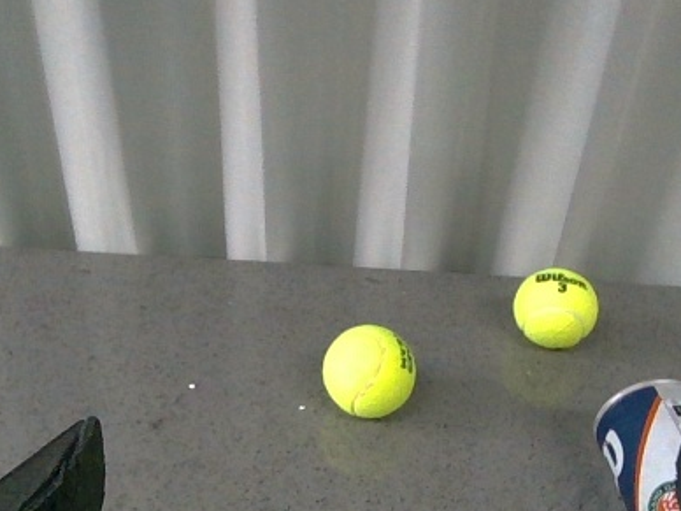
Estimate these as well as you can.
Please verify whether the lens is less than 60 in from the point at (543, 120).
yes
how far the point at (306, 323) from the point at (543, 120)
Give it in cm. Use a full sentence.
distance from the point at (306, 323) to the point at (543, 120) is roughly 28.5 cm
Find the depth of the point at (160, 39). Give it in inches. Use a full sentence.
The depth of the point at (160, 39) is 25.2 in.
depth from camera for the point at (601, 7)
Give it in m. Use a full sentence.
The range from the camera to the point at (601, 7) is 0.596 m.
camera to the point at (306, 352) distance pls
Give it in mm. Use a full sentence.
The point at (306, 352) lies at roughly 583 mm from the camera.
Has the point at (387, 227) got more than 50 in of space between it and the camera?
no
